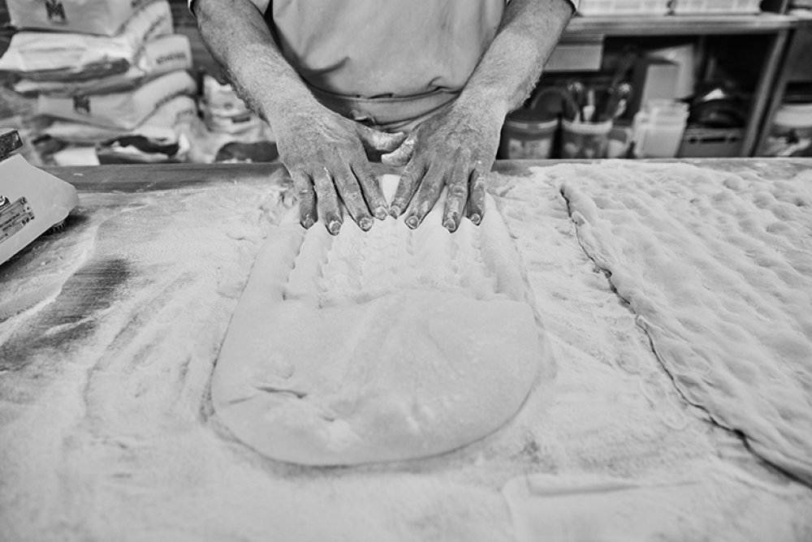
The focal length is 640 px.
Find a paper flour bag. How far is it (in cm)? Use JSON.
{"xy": [132, 78], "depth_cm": 140.4}
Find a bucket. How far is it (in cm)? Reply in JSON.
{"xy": [527, 137], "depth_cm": 156.2}
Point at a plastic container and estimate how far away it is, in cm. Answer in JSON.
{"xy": [710, 143], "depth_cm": 165.7}
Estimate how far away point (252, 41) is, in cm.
96.0
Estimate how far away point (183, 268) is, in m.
0.809
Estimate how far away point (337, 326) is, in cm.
70.4
